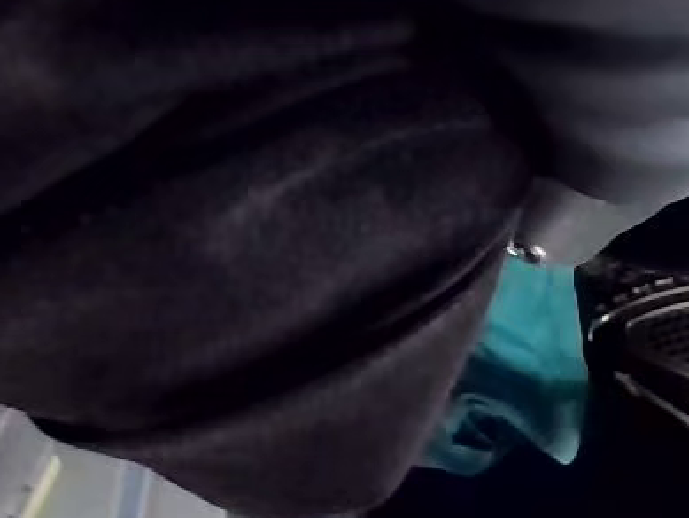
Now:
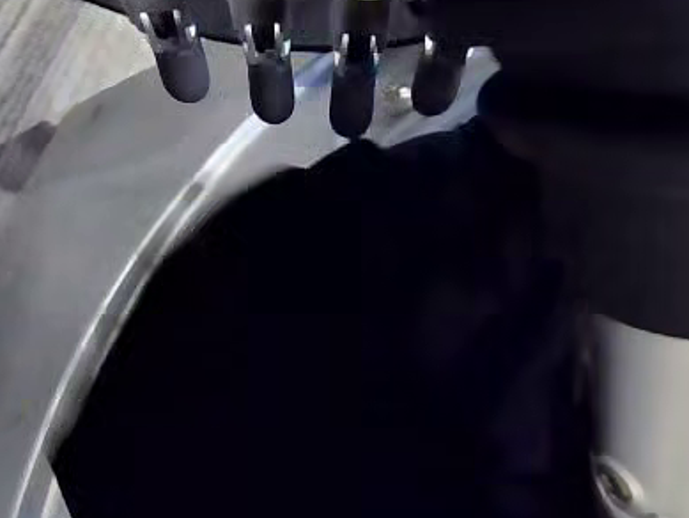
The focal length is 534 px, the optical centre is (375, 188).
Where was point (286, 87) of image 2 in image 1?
moved
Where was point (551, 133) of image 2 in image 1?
on the gripper
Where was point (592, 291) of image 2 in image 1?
on the gripper
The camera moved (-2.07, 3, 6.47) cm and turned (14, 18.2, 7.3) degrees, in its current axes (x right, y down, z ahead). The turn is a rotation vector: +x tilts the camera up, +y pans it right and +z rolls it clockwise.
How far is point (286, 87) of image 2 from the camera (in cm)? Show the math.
In image 1: it moved, so can't triangulate
Estimated depth ≈ 15.7 cm
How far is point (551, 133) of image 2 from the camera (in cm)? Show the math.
In image 1: it moves with the camera, so can't triangulate
Estimated depth ≈ 6.8 cm
